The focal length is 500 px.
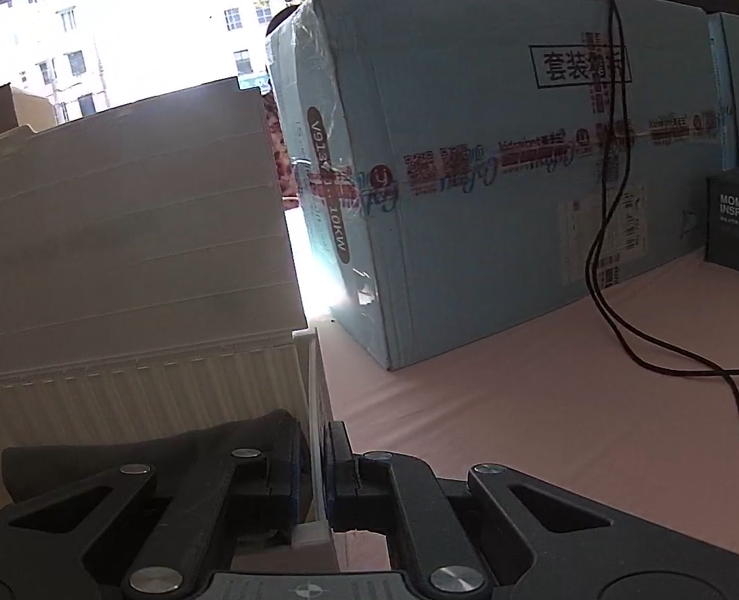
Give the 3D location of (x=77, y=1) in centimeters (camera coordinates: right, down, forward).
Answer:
(-192.4, -209.2, 264.3)

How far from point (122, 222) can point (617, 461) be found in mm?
276

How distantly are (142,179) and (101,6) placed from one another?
3.664 m

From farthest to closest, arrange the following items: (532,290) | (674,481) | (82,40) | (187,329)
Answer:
1. (82,40)
2. (532,290)
3. (674,481)
4. (187,329)

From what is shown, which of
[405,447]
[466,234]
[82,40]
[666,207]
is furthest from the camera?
[82,40]

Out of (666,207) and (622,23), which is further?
(666,207)

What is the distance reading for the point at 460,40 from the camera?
33.5 cm

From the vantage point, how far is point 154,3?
2.889 meters

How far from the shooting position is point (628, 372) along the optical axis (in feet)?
1.086

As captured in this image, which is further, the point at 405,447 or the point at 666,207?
the point at 666,207

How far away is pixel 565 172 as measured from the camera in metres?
0.403

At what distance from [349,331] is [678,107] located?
1.376 feet

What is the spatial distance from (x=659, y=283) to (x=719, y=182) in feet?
0.436

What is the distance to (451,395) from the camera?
1.142 ft

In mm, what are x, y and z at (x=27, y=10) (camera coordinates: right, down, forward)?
(-2245, -2023, 2491)

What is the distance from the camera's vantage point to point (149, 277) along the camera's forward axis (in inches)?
7.20

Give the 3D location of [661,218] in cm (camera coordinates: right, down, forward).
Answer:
(30.8, -8.4, 46.8)

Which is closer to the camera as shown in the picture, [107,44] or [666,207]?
[666,207]

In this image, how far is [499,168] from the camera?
1.232 feet

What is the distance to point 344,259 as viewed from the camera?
0.390 m

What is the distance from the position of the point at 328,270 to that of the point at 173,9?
347.5 cm

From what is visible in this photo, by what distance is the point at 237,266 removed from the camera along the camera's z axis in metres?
0.187

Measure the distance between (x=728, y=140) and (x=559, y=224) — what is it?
0.323m
